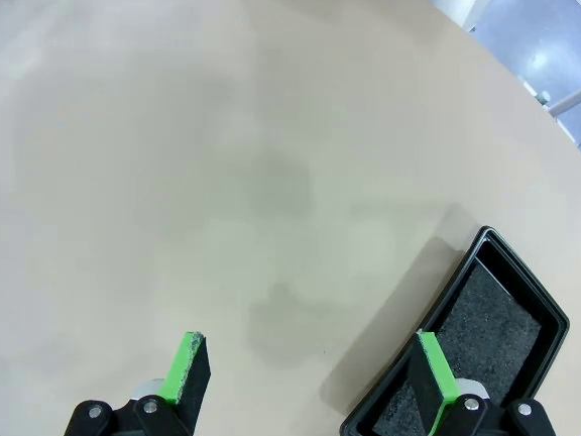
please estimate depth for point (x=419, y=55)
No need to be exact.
12 inches.

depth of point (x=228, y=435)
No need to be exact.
9 inches.

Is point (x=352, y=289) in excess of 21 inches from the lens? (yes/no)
No.

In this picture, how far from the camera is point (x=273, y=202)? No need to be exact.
10 inches.

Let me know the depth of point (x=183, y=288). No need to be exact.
10 inches.

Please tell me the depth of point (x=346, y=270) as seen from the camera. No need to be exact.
10 inches.

